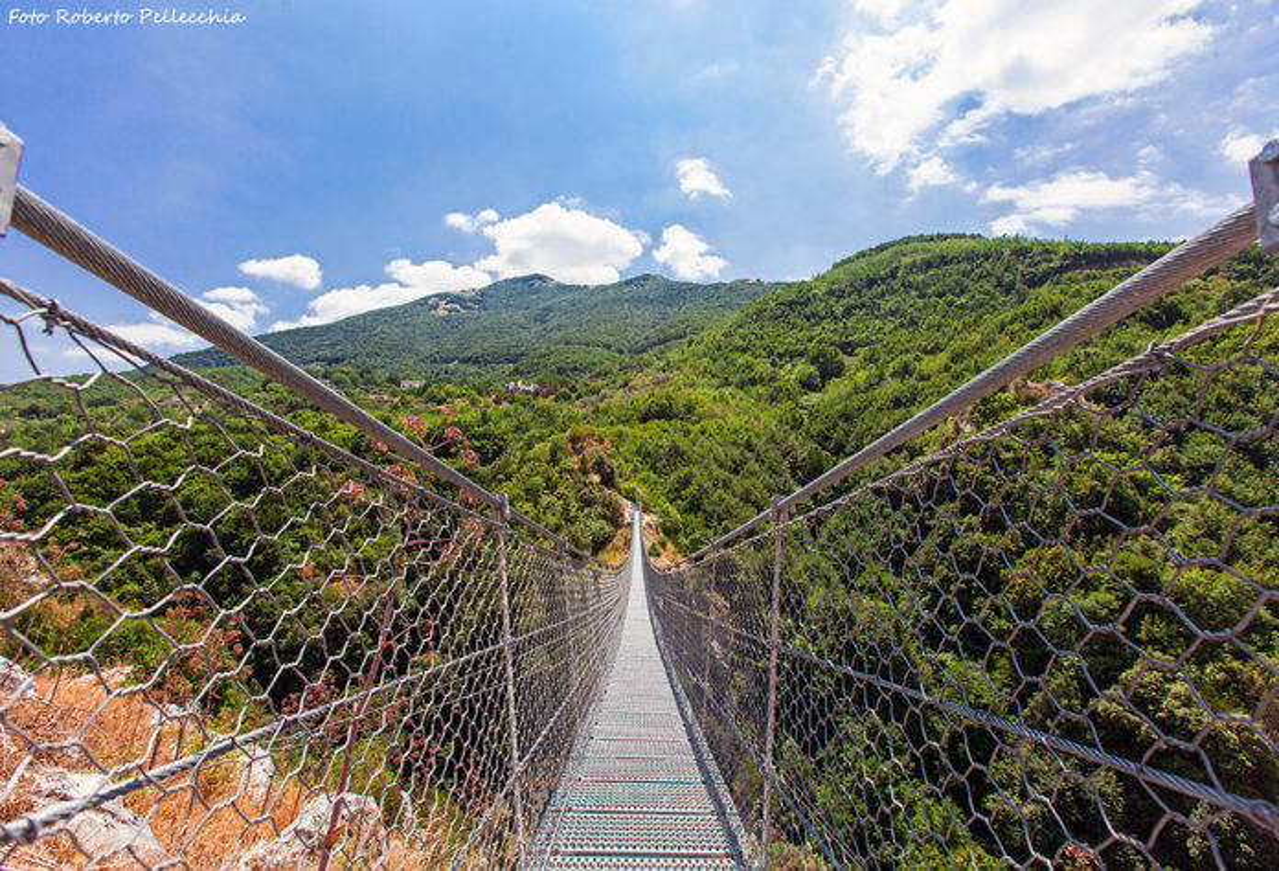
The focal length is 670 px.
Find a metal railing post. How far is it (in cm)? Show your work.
Location: (511, 680)
Edge pixels: (500, 493), (522, 864)
Apparent size = sqrt((522 - 500)**2 + (864 - 493)**2) = 372 px
Real size ~ 120.0 cm
Depth = focal length * real size / apparent size = 670 * 120.0 / 372 = 216.1 cm
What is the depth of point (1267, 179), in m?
0.944
